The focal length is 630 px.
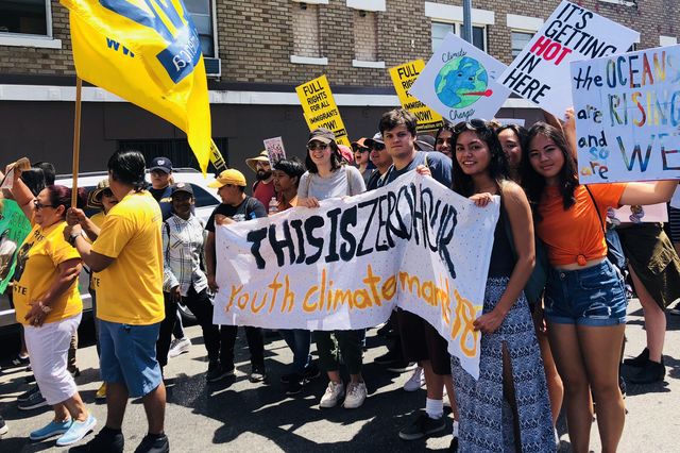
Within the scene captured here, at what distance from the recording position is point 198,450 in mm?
4051

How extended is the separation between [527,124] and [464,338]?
51.7ft

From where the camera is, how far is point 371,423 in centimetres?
432

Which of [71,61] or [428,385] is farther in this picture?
[71,61]

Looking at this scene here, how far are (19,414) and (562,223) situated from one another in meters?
4.24

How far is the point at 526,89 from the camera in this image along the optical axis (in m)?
4.51

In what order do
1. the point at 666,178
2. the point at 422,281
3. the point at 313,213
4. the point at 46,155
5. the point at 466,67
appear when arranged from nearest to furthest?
the point at 666,178 < the point at 422,281 < the point at 313,213 < the point at 466,67 < the point at 46,155

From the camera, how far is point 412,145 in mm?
4191

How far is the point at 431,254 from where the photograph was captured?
3.62 m

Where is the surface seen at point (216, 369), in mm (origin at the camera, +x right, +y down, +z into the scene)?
(-1082, 1249, 5469)

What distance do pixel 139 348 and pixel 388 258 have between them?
1.66 meters

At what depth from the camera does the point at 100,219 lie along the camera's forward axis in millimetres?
4973

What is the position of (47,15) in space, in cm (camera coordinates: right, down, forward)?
(-505, -364, 1080)

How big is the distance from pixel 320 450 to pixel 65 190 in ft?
8.03

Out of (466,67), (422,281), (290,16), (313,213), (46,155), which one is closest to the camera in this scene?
(422,281)

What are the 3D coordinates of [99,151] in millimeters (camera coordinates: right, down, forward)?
(-4327, -1347, 11250)

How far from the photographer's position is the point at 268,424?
441cm

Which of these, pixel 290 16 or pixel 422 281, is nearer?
pixel 422 281

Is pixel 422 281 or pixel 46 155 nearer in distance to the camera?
pixel 422 281

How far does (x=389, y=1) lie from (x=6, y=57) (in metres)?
8.31

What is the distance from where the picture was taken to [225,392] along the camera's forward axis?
5.14 m

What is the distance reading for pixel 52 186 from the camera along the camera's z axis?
170 inches

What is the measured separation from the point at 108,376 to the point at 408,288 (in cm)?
193
